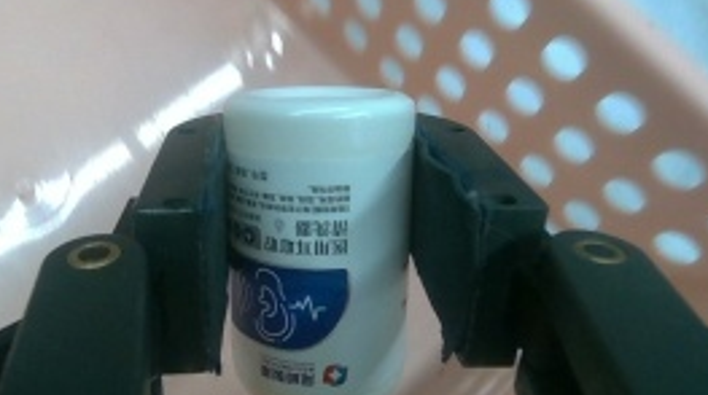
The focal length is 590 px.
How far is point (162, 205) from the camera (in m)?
0.078
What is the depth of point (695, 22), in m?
0.202
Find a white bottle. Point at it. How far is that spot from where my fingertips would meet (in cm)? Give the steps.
Where the fingertips would meet: at (311, 176), depth ≈ 10.8 cm
White bottle: at (319, 141), depth ≈ 8.2 cm
Forward = object depth − fingertip depth = 8.2 − 10.8 = -2.6 cm
Right of the fingertips ≈ 0.0 cm
Down from the fingertips ≈ -0.4 cm
Distance = √(forward² + right² + down²) = √((-2.6)² + 0.0² + (-0.4)²) = 2.6 cm
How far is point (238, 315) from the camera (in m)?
0.095
